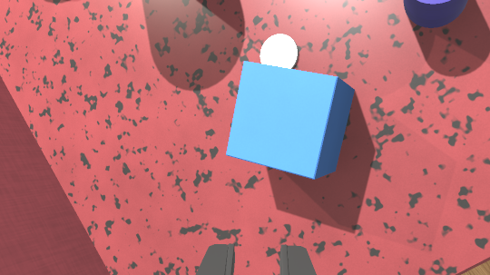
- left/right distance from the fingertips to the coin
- Right by 0.011 metres.
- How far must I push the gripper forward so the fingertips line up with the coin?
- 0.137 metres.
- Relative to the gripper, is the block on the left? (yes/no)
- No.
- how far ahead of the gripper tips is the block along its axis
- 0.073 metres.
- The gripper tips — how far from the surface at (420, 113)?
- 0.126 metres.
